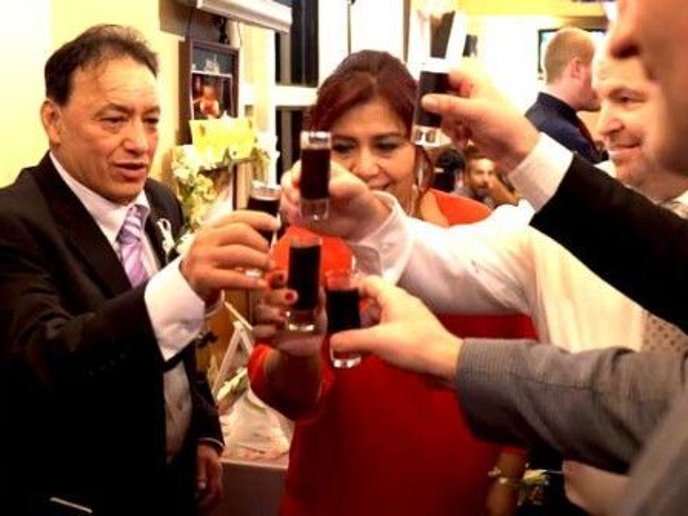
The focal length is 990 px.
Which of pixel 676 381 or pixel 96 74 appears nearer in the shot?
pixel 676 381

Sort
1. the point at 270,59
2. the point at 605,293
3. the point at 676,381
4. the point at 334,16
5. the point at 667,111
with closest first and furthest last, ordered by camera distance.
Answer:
the point at 667,111 < the point at 676,381 < the point at 605,293 < the point at 270,59 < the point at 334,16

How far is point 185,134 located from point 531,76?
7.09m

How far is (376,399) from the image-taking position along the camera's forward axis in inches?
72.8

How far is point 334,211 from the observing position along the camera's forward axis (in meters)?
1.77

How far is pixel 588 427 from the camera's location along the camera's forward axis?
1266 millimetres

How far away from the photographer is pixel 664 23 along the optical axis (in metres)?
0.68

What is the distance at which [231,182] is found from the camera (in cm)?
429

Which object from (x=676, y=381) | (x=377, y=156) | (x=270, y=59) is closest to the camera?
(x=676, y=381)

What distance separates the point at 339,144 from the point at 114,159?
0.50m

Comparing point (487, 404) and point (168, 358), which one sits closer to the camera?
point (487, 404)

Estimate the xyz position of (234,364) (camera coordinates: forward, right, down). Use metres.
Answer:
(3.61, -0.40, 0.39)

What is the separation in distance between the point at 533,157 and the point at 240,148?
9.01 feet

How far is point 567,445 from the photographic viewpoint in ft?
4.22

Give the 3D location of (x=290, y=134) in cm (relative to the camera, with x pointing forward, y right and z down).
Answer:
(570, -31, -71)

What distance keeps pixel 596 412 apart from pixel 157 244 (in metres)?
1.37

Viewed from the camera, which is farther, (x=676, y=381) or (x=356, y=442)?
(x=356, y=442)

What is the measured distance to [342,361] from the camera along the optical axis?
1693 millimetres

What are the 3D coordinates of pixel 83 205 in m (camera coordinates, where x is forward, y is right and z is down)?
(2.11, -0.55, -0.11)

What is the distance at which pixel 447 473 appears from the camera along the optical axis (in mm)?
1850

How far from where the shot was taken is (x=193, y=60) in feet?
12.5

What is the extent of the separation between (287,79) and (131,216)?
3602 millimetres

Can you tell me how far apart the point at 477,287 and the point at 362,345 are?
14.1 inches
